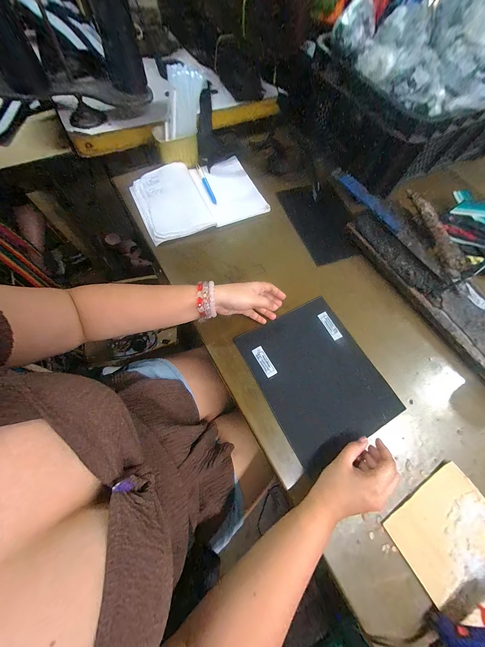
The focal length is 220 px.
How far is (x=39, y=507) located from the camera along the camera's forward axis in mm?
144

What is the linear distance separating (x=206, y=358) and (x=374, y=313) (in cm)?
38.6

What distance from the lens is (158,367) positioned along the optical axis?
47.1 centimetres

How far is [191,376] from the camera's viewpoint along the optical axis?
1.611 feet

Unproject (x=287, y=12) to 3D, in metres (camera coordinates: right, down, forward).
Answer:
(0.107, -0.735, 0.524)

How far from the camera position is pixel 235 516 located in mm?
390

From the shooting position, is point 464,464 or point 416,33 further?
point 416,33

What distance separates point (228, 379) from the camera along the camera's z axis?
1.336 feet

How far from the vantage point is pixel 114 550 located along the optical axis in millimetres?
154

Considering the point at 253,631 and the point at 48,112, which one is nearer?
the point at 253,631

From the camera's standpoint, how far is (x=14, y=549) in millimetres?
128

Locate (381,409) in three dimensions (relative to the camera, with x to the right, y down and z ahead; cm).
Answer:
(24.8, 15.3, 39.4)

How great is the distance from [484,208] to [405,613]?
2.750 feet

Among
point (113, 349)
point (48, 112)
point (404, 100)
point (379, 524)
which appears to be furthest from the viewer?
point (113, 349)

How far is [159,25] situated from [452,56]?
762 mm

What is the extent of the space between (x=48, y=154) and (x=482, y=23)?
0.955 m

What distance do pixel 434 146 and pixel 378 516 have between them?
73.4 centimetres

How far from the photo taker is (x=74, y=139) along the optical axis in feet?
1.773

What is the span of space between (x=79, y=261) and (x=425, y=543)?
1.244 m

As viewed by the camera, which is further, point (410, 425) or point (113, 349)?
point (113, 349)

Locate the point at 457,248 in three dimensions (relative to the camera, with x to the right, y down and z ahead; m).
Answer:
(0.421, -0.146, 0.434)

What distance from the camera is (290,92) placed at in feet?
2.170

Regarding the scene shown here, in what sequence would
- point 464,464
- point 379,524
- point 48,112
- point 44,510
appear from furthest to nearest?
point 48,112 → point 464,464 → point 379,524 → point 44,510
